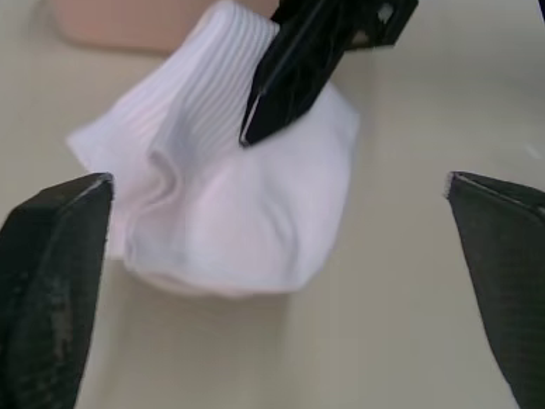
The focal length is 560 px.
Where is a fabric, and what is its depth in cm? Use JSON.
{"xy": [219, 217], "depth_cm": 19.8}
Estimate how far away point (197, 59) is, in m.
0.195
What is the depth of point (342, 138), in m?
0.234
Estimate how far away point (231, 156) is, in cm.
20.4
